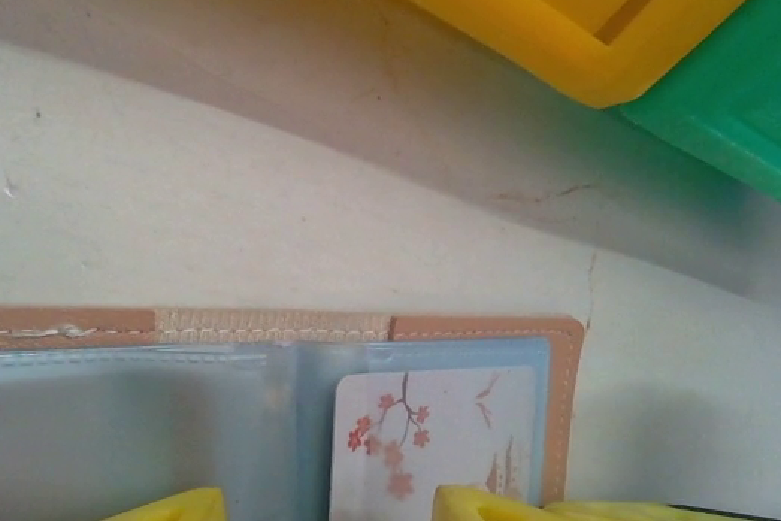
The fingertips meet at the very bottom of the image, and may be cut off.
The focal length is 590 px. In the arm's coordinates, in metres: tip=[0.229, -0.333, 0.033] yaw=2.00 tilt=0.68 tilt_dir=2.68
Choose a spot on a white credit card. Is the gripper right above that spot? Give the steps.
White credit card: pixel (429, 454)
Where the gripper would land: (287, 489)
Gap right in the picture ≈ 0.032 m
Gap up in the picture ≈ 0.001 m
Picture right, in the arm's axes = (cos(yaw), sin(yaw)) = (cos(2.00), sin(2.00)) = (-0.416, 0.909)
Picture up, in the arm's axes = (-sin(yaw), cos(yaw)) = (-0.909, -0.416)
Move = gap right × picture right + gap up × picture up = 0.032 × (-0.416, 0.909) + 0.001 × (-0.909, -0.416) = (-0.014, 0.029) m
Target = tip + move = (0.229, -0.333) + (-0.014, 0.029) = (0.215, -0.304) m
Length of the move = √((-0.014)² + 0.029²) = 0.032 m
Lined up (within 0.02 m)? 0.032 ≥ 0.02, so no
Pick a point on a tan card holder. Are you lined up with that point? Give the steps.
Tan card holder: pixel (466, 327)
Where the gripper would land: (287, 489)
Gap right in the picture ≈ 0.045 m
Gap up in the picture ≈ 0.026 m
Picture right, in the arm's axes = (cos(yaw), sin(yaw)) = (cos(2.00), sin(2.00)) = (-0.416, 0.909)
Picture up, in the arm's axes = (-sin(yaw), cos(yaw)) = (-0.909, -0.416)
Move = gap right × picture right + gap up × picture up = 0.045 × (-0.416, 0.909) + 0.026 × (-0.909, -0.416) = (-0.042, 0.030) m
Target = tip + move = (0.229, -0.333) + (-0.042, 0.030) = (0.187, -0.303) m
Length of the move = √((-0.042)² + 0.030²) = 0.052 m
Lined up (within 0.02 m)? 0.052 ≥ 0.02, so no
